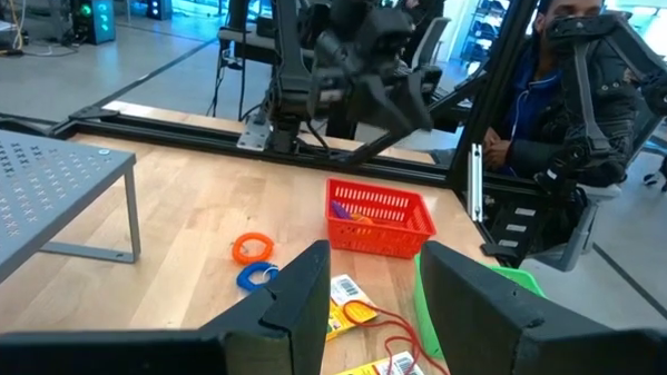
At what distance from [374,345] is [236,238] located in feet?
0.742

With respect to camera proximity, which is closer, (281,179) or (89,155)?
(89,155)

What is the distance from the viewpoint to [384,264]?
0.493 metres

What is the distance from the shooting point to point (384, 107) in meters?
0.397

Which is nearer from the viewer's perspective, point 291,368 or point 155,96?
point 291,368

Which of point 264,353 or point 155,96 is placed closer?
point 264,353

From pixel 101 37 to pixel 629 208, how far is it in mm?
5511

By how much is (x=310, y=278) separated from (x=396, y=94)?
1.295 feet

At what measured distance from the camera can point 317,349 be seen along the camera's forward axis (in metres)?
0.083

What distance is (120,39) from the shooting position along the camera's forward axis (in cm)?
444.2

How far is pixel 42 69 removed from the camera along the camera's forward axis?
3.102 meters

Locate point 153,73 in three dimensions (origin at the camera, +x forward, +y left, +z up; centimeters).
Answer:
(341.8, 169.3, 106.6)

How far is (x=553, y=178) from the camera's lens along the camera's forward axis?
29.82 inches

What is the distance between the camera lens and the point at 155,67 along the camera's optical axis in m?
3.756

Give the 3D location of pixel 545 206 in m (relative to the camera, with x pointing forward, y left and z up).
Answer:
(0.758, -0.455, -0.041)

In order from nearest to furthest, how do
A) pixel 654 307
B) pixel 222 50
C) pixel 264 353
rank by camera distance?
pixel 264 353 → pixel 222 50 → pixel 654 307

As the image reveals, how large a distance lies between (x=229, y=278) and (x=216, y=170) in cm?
26.0

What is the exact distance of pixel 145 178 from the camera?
0.564 meters

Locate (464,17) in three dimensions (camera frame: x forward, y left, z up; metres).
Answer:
(3.692, -1.363, 1.768)

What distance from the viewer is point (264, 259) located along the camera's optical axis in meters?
0.456

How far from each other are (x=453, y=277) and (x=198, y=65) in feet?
14.464

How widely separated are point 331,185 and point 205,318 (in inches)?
10.49

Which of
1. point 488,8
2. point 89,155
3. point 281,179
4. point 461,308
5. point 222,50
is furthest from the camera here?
point 488,8
